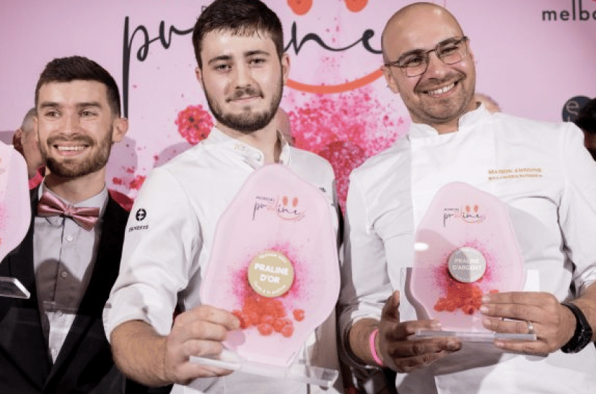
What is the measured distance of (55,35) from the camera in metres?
2.83

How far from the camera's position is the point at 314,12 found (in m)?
2.84

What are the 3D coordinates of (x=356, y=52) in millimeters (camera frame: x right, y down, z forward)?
(222, -545, 2831)

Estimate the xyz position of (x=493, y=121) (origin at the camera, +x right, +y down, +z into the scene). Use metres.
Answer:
(0.52, -0.20, 1.98)

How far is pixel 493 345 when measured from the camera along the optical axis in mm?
1599

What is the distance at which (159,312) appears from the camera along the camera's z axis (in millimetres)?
1650

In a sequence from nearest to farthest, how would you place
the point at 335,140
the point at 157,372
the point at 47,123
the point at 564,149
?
1. the point at 157,372
2. the point at 564,149
3. the point at 47,123
4. the point at 335,140

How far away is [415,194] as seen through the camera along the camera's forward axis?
1.95m

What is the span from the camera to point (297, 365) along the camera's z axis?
1.41 meters

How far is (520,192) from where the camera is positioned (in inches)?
72.8

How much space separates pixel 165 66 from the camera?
9.25ft

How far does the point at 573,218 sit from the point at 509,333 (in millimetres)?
486

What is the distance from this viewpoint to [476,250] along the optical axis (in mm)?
1620

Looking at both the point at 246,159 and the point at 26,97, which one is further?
the point at 26,97

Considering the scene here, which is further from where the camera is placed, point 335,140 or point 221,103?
point 335,140

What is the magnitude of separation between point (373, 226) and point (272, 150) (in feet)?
1.13

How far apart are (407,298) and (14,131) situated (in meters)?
1.75

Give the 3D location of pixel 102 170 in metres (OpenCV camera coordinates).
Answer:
(-0.63, -0.08, 2.39)

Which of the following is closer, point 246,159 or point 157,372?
point 157,372

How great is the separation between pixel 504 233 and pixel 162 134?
5.06 ft

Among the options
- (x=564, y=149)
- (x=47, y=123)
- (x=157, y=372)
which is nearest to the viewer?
(x=157, y=372)

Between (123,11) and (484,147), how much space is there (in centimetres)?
157

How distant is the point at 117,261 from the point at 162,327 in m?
0.66
